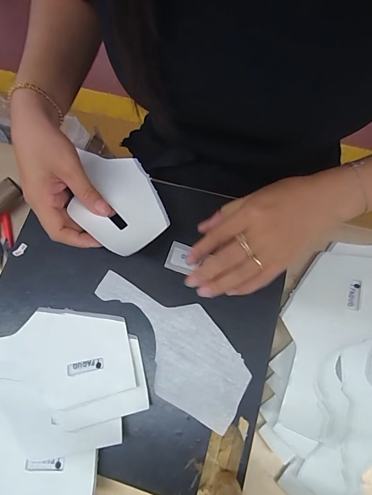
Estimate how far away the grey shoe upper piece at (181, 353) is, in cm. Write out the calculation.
Opposite edges: (108, 271), (231, 424)
Real span ~ 20.2 cm
Apparent span = sqrt((231 - 108)**2 + (424 - 271)**2) = 196 px
Focal length ~ 320 px
Distance from the camera = focal length * real span / apparent span = 320 * 20.2 / 196 = 33.0 cm
